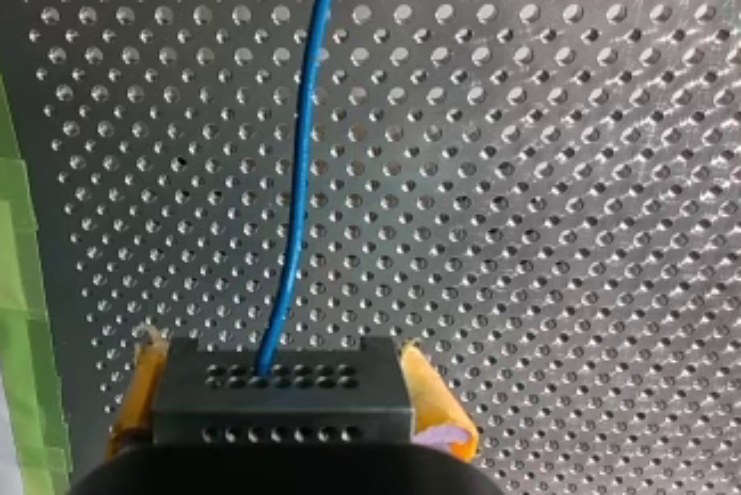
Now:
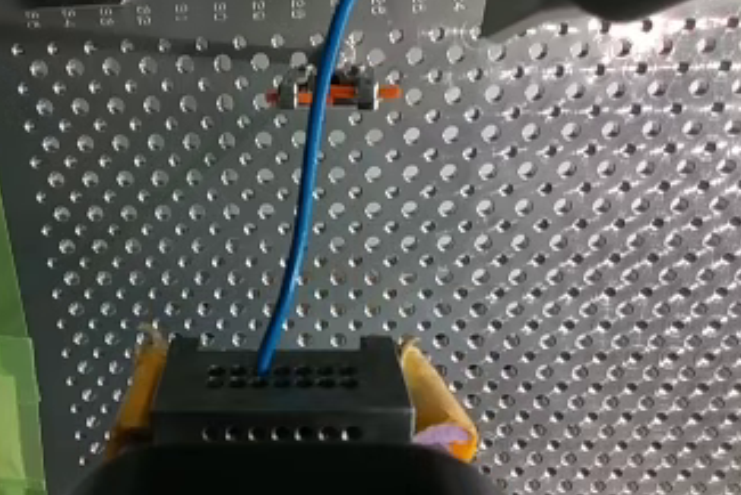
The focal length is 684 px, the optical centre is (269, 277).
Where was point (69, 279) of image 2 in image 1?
[62, 94]
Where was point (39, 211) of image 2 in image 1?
[26, 12]
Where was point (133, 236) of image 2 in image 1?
[131, 43]
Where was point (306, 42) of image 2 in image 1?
out of view
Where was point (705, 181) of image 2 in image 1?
out of view
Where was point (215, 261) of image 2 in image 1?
[223, 75]
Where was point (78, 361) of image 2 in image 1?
[76, 187]
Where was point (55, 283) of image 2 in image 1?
[48, 99]
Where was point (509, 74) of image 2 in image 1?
out of view
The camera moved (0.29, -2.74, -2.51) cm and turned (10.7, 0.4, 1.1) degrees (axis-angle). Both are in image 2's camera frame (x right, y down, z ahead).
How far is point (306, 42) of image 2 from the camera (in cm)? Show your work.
Same point in image 1: out of view, so can't triangulate
Depth ≈ 35.3 cm
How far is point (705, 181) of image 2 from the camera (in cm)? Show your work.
Same point in image 1: out of view, so can't triangulate
Depth ≈ 36.1 cm
